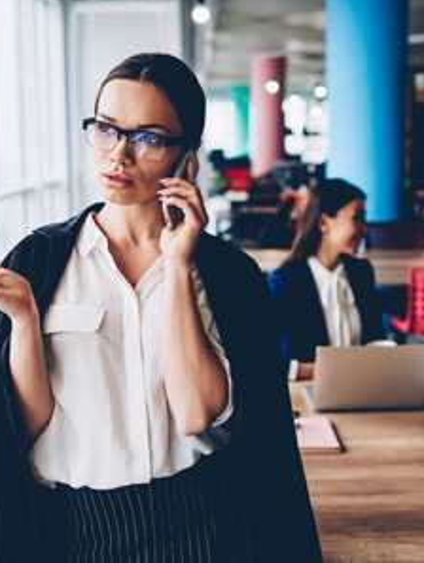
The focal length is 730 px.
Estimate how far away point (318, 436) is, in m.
2.02
